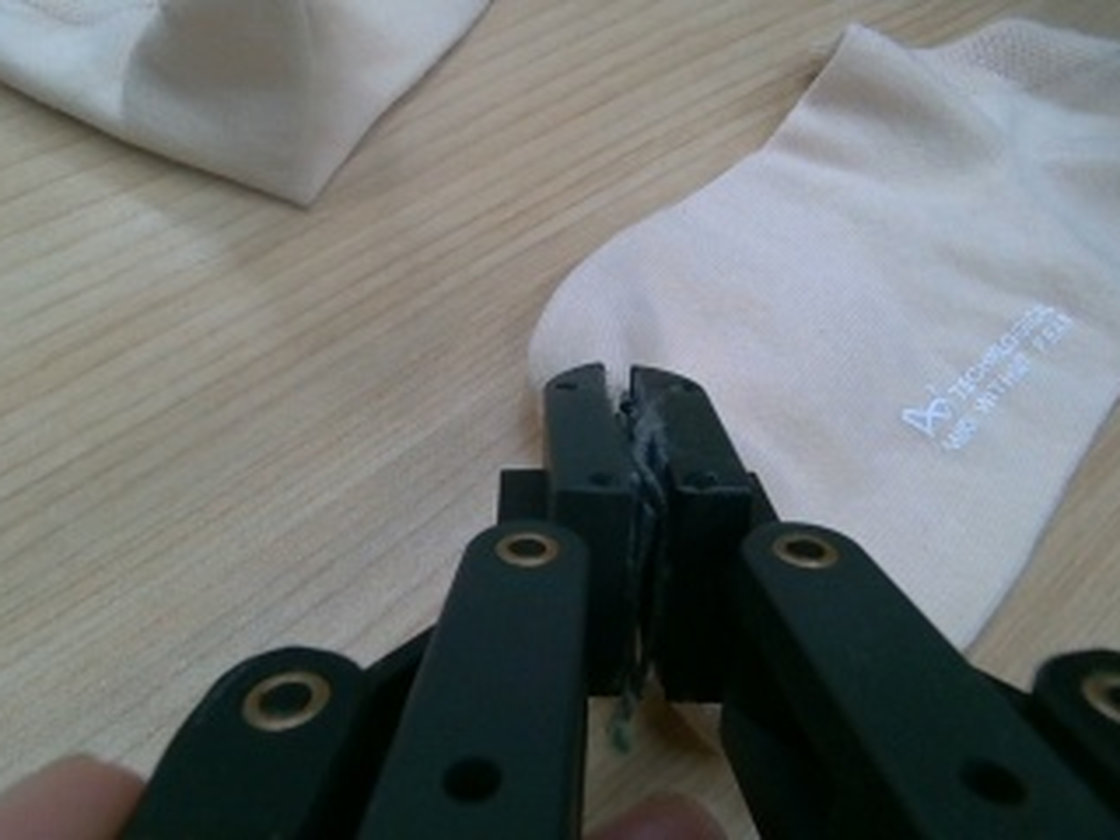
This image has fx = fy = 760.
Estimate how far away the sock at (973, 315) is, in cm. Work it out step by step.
True size ≈ 8.0 cm
Endpoints: (754, 154), (1104, 412)
Size in pixels = √((1104 − 754)² + (412 − 154)²) = 435 px
Depth = focal length × true size / size in pixels = 760 × 8.0 / 435 = 14.0 cm
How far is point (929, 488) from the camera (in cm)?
12.0
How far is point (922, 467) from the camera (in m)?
0.12
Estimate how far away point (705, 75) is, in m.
0.17
